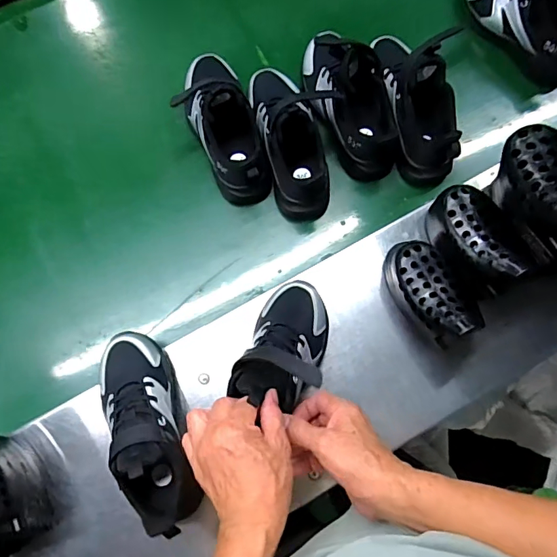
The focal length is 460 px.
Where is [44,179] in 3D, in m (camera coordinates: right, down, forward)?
(-0.317, -0.133, 0.623)

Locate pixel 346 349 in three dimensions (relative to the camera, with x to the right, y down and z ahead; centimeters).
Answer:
(8.1, 8.5, 55.2)

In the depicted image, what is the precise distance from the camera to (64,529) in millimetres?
526

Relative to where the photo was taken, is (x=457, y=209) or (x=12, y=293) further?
(x=12, y=293)

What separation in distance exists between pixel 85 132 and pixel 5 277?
0.223m

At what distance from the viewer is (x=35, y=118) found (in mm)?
636

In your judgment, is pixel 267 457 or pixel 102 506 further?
pixel 102 506

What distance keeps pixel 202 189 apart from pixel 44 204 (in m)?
0.210

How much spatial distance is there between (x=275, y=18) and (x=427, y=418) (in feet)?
1.960

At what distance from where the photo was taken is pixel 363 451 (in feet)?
1.320

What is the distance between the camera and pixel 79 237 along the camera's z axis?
0.616 metres

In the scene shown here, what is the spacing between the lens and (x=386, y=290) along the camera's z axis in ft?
1.881

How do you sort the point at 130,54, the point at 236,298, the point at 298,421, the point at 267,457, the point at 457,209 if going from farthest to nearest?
the point at 130,54, the point at 236,298, the point at 457,209, the point at 298,421, the point at 267,457

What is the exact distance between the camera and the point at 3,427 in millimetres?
594

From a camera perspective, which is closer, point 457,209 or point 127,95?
point 457,209

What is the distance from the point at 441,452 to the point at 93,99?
90.5 cm

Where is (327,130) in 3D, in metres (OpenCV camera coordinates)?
(0.066, -0.201, 0.625)

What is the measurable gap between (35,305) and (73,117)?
263 mm

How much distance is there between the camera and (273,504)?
37.0 cm

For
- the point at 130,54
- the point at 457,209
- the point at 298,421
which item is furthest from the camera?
the point at 130,54

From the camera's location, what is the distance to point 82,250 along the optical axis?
616 mm

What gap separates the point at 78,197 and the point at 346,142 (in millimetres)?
364

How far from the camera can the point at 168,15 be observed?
680 mm
